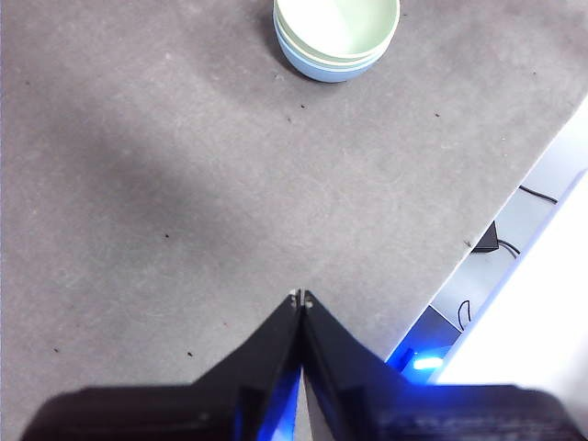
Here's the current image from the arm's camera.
the stacked bowls seen at 337,38 depth value:
20.6 in
the point at 424,145 z distance from camera:
19.9 in
depth at the point at 396,163:
19.5 in
